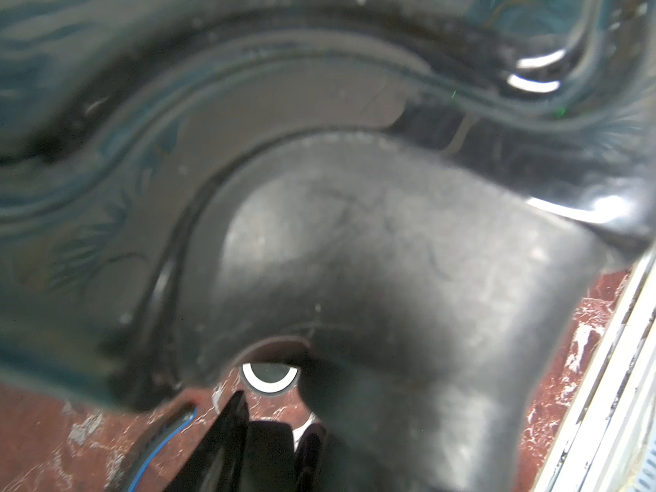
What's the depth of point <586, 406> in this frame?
About 12.6 inches from the camera.
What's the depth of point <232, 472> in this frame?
About 2.7 inches from the camera.
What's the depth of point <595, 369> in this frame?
About 12.9 inches from the camera.
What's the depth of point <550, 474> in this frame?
About 12.2 inches from the camera.
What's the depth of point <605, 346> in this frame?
About 13.0 inches from the camera.
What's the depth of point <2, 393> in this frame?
About 9.1 inches from the camera.
